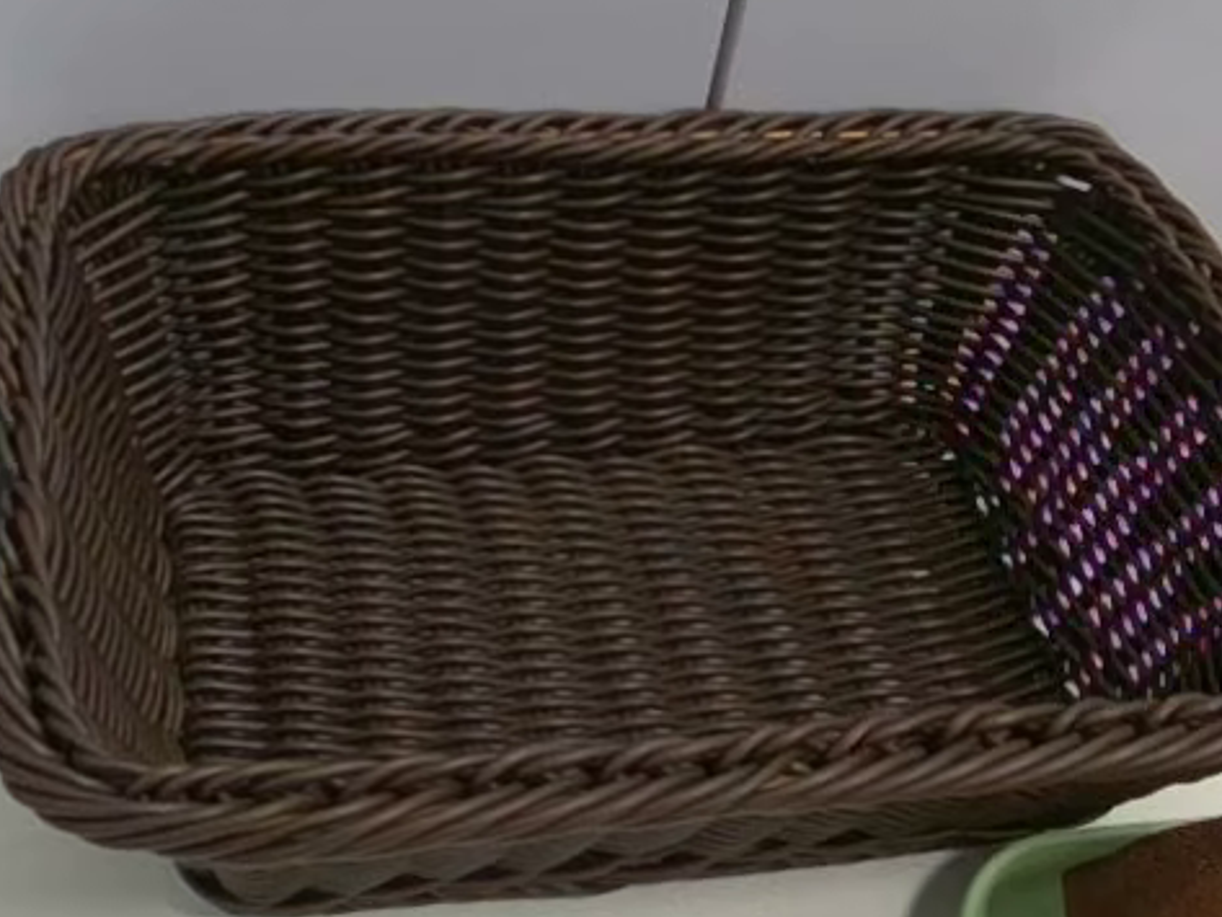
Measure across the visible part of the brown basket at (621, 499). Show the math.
True span ≈ 18.8 cm
Edges: (612, 117), (665, 878)
Apparent span = √((665 - 612)² + (878 - 117)²) = 763 px
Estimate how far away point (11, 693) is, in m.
0.301
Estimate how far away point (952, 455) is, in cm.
49.1
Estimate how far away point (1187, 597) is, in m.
0.404
